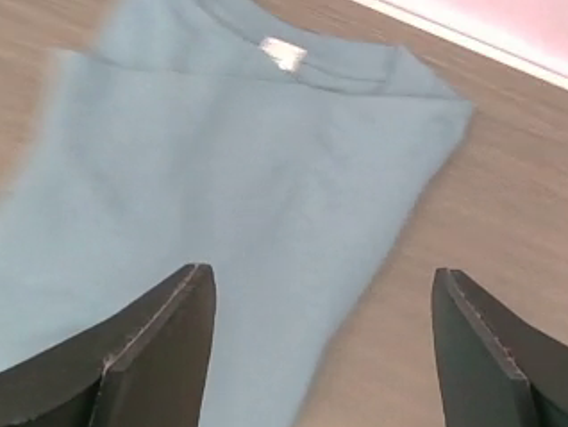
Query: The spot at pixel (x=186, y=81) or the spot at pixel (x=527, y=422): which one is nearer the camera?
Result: the spot at pixel (x=527, y=422)
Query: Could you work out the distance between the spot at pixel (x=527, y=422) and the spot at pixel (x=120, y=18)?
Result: 49.5 cm
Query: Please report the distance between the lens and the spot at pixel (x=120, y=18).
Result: 51.8 cm
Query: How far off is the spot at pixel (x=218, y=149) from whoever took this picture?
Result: 48.2 cm
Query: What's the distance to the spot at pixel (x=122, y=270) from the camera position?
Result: 46.3 cm
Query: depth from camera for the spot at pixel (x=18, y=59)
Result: 51.5 cm
